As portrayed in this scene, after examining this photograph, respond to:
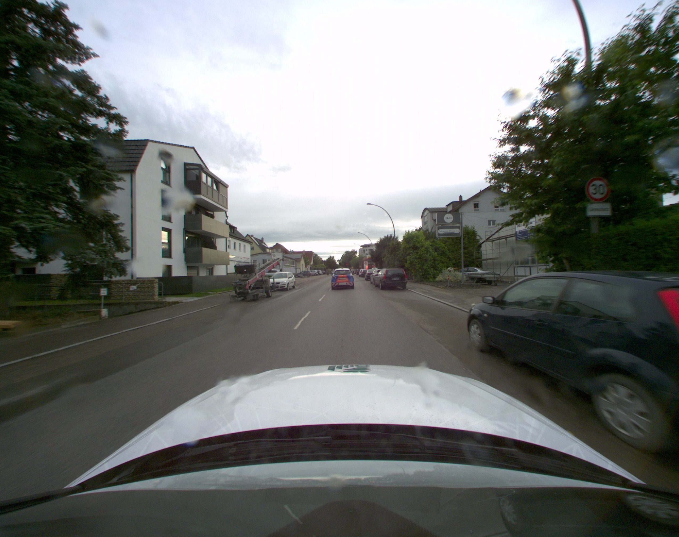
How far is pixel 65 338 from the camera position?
263 inches

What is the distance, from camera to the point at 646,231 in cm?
486

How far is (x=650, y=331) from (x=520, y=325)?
1462 millimetres

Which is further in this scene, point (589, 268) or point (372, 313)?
point (372, 313)

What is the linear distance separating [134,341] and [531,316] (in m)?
8.05

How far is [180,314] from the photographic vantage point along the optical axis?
1018cm

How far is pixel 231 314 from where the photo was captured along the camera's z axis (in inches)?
377

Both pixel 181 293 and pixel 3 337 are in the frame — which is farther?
pixel 181 293

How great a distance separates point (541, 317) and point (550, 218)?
19.9ft

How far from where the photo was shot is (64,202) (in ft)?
26.2

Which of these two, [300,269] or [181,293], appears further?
[300,269]

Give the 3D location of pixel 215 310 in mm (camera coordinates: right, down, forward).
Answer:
(-5177, 1742, 10948)

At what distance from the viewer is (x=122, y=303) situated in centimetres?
1228

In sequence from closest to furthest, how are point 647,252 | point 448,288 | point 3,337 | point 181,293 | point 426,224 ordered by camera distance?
point 647,252 → point 3,337 → point 448,288 → point 181,293 → point 426,224

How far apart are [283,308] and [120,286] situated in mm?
9618

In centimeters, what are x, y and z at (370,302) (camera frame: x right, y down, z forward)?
(139, 145, 1119)

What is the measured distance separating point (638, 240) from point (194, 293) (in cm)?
1933

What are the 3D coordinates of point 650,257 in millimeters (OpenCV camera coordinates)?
(6063, -205, 4861)

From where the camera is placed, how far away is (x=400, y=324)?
21.7 feet

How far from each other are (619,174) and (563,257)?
88.5 inches

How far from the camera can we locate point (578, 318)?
8.56 feet

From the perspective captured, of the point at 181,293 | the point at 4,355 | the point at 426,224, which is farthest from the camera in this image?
the point at 426,224

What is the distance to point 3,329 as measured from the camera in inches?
280
